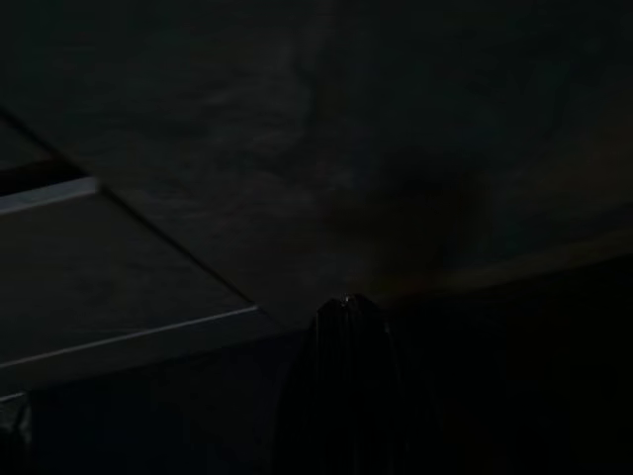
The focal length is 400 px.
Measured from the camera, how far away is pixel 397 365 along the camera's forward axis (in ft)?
0.254
